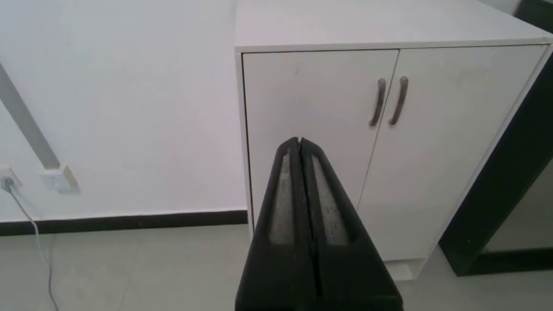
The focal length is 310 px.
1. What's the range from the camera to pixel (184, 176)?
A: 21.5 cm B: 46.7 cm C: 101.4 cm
C
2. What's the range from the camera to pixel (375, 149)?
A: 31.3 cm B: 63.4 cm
B
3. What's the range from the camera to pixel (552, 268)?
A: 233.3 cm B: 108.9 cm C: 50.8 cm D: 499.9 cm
B
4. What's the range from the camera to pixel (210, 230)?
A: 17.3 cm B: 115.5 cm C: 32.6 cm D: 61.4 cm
B
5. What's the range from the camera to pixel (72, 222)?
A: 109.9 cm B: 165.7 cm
A
